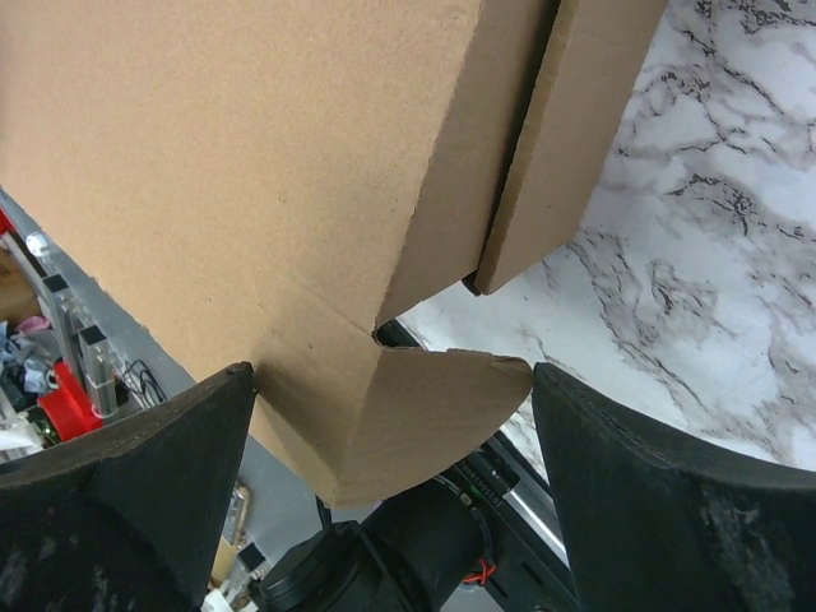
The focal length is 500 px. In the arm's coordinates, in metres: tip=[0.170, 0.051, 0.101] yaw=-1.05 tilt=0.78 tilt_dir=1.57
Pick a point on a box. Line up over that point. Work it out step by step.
Box: pixel (273, 175)
Going straight down, the gripper lands at: (392, 375)
Error right in the picture: about -0.019 m
Error up in the picture: about 0.061 m
Picture right, in the arm's axes = (cos(yaw), sin(yaw)) = (cos(-1.05), sin(-1.05)) = (0.498, -0.867)
Picture up, in the arm's axes = (-sin(yaw), cos(yaw)) = (0.867, 0.498)
Move = error right * picture right + error up * picture up = -0.019 * (0.498, -0.867) + 0.061 * (0.867, 0.498) = (0.043, 0.047) m
Target = tip + move = (0.170, 0.051) + (0.043, 0.047) = (0.213, 0.098) m
Distance to move = sqrt(0.043^2 + 0.047^2) = 0.064 m
Lined up before the move (within 0.02 m)? 0.064 >= 0.02, so no
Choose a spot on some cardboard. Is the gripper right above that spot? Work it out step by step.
Cardboard: pixel (602, 37)
Going straight down, the gripper lands at: (392, 375)
Error right in the picture: about 0.032 m
Error up in the picture: about 0.089 m
Picture right, in the arm's axes = (cos(yaw), sin(yaw)) = (cos(-1.05), sin(-1.05)) = (0.498, -0.867)
Picture up, in the arm's axes = (-sin(yaw), cos(yaw)) = (0.867, 0.498)
Move = error right * picture right + error up * picture up = 0.032 * (0.498, -0.867) + 0.089 * (0.867, 0.498) = (0.093, 0.017) m
Target = tip + move = (0.170, 0.051) + (0.093, 0.017) = (0.263, 0.068) m
Distance to move = sqrt(0.093^2 + 0.017^2) = 0.095 m
Lined up (within 0.02 m)? 0.095 >= 0.02, so no
